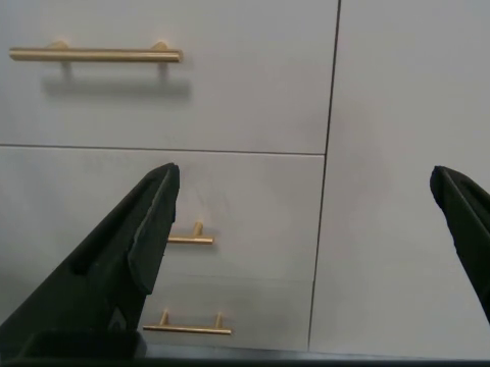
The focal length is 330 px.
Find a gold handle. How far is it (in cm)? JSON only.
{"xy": [56, 52], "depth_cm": 26.6}
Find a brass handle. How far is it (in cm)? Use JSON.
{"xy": [197, 239], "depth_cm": 42.3}
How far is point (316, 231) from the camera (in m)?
0.438
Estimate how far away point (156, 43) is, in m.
0.286
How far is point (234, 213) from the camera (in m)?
0.419
